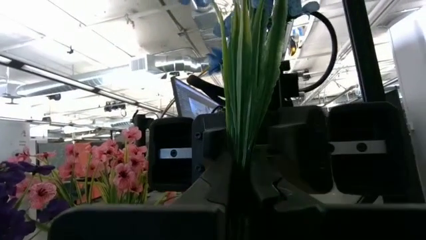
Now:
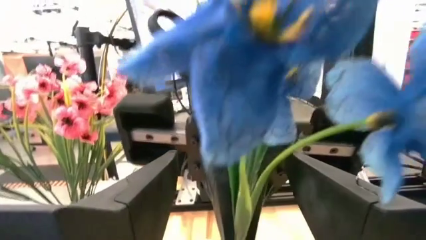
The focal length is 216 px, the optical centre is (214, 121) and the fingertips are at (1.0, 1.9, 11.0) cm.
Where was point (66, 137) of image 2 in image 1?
[120, 186]
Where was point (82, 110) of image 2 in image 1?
[134, 166]
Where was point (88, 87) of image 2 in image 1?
[140, 150]
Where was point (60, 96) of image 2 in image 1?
[120, 157]
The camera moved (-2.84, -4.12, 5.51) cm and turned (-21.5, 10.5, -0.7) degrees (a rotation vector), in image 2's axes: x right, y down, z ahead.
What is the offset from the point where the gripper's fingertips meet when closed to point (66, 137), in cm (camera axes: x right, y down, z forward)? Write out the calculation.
In image 1: (120, 186)
Lens distortion: small
With the camera's turn undone = (120, 186) rotated by (21.5, -10.5, 0.7) degrees = (73, 104)
Shift in y = 104 − 137 = -33 px
Pixels from centre = 104 − 121 = -17 px
Depth = (focal length × move down − pixels from centre × move ahead) / shift = (216 × (-4.12) − (-17) × 5.51) / (-33) = (-889.92 − (-93.67)) / (-33) = -796.25 / (-33) = 24.1 cm
Right of the camera ≈ -16.8 cm
Down from the camera ≈ 1.7 cm
Offset = (right, down, depth) − fingertips = (-16.8, 1.7, 24.1) − (1.0, 1.9, 11.0) = (-17.8, -0.2, 13.1) cm
Between the fingers? no
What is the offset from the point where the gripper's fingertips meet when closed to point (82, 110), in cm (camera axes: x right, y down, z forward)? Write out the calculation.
In image 1: (134, 166)
Lens distortion: small
With the camera's turn undone = (134, 166) rotated by (21.5, -10.5, 0.7) degrees = (85, 83)
Shift in y = 83 − 110 = -27 px
Pixels from centre = 83 − 121 = -38 px
Depth = (focal length × move down − pixels from centre × move ahead) / shift = (216 × (-4.12) − (-38) × 5.51) / (-27) = (-889.92 − (-209.38)) / (-27) = -680.54 / (-27) = 25.2 cm
Right of the camera ≈ -15.6 cm
Down from the camera ≈ -1.4 cm
Offset = (right, down, depth) − fingertips = (-15.6, -1.4, 25.2) − (1.0, 1.9, 11.0) = (-16.6, -3.3, 14.2) cm
Between the fingers? no
